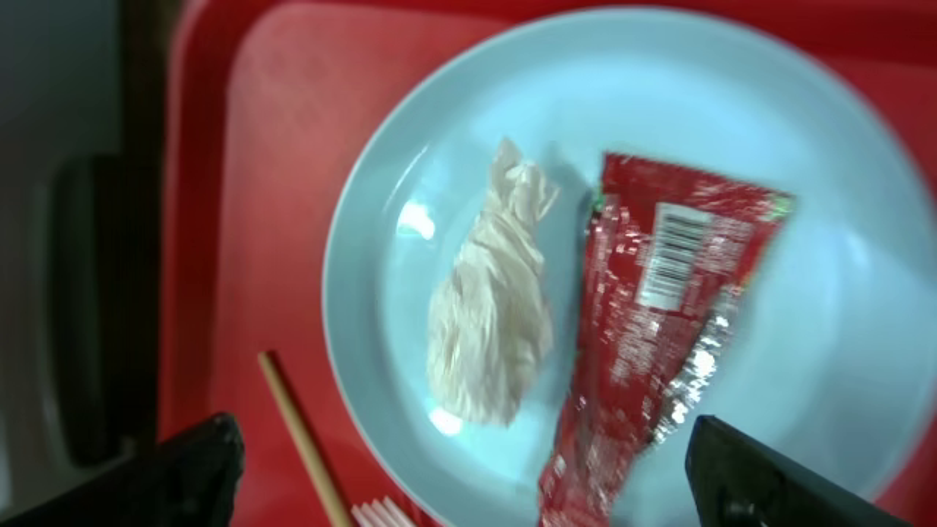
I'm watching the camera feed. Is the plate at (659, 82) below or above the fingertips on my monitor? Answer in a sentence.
The plate at (659, 82) appears above the fingertips in the picture.

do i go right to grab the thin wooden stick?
No

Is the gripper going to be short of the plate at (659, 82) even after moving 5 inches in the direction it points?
No

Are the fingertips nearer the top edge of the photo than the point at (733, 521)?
Yes.

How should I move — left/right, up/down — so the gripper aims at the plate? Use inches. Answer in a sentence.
The offset is 2.3 inches right and 2.4 inches up.

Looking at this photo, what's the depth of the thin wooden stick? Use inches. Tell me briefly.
Estimated at 8.4 inches.

